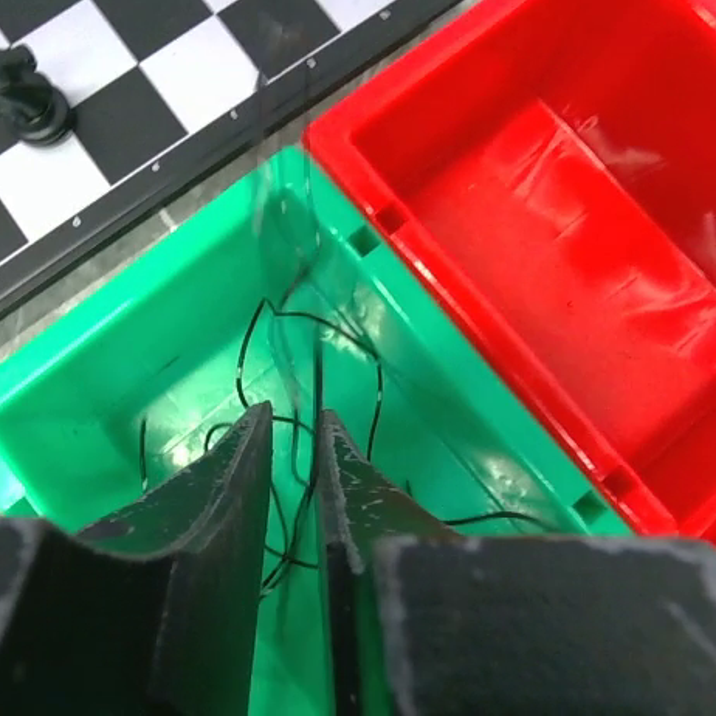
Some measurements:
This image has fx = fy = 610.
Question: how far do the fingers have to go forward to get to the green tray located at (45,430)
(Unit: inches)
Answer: The green tray located at (45,430): 0.4 in.

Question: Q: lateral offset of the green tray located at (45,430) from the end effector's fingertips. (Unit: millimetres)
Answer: About 73 mm left, I think.

